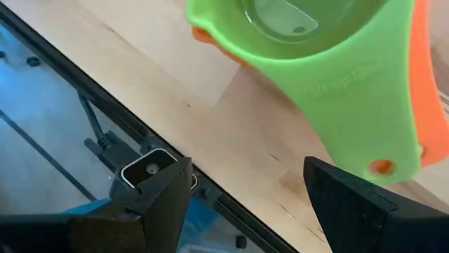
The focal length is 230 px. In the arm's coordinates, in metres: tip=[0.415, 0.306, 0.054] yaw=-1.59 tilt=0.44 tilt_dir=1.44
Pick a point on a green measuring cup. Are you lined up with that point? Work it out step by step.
Green measuring cup: pixel (295, 35)
Going straight down, the gripper lands at: (277, 132)
Offset right in the picture ≈ 0.009 m
Offset up in the picture ≈ 0.060 m
Picture right, in the arm's axes = (cos(yaw), sin(yaw)) = (cos(-1.59), sin(-1.59)) = (-0.019, -1.000)
Picture up, in the arm's axes = (-sin(yaw), cos(yaw)) = (1.000, -0.019)
Move = offset right × picture right + offset up × picture up = 0.009 × (-0.019, -1.000) + 0.060 × (1.000, -0.019) = (0.060, -0.010) m
New position = tip + move = (0.415, 0.306) + (0.060, -0.010) = (0.475, 0.296) m
Distance to move = √(0.060² + (-0.010)²) = 0.061 m
Lined up (within 0.02 m)? 0.061 ≥ 0.02, so no
